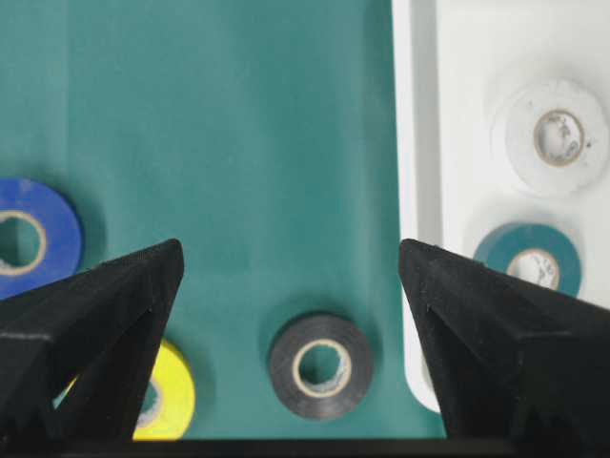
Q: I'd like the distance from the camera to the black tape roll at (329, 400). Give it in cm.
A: 38.9 centimetres
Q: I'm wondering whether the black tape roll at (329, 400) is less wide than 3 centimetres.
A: no
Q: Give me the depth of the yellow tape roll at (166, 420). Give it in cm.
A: 37.0 centimetres
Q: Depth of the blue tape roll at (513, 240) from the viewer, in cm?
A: 39.9 centimetres
